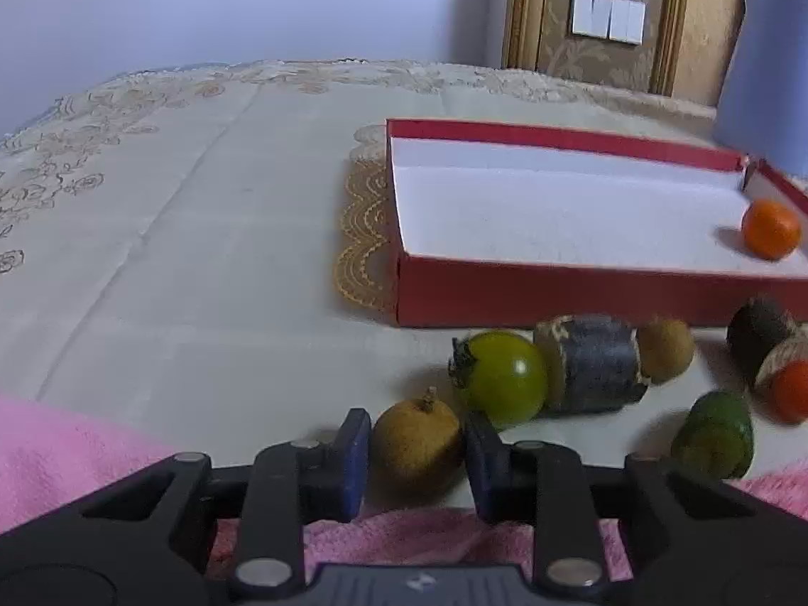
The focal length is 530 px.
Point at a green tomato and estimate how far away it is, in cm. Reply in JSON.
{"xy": [499, 376], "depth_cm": 16.5}
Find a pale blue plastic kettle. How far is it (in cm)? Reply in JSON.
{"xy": [779, 114], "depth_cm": 47.0}
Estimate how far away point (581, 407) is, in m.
0.180
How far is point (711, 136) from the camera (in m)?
0.570
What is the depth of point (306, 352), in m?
0.209
